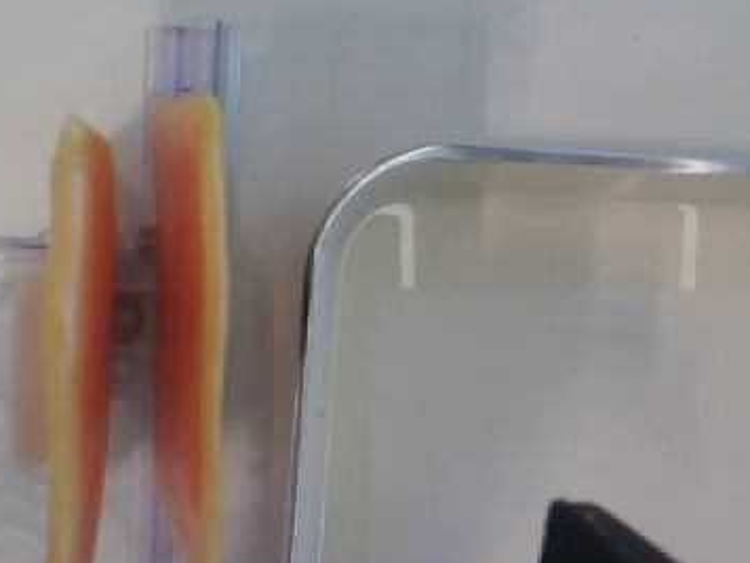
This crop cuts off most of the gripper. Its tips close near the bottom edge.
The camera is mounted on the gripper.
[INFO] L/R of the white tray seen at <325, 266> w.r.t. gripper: right
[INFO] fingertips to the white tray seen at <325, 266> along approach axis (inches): 5
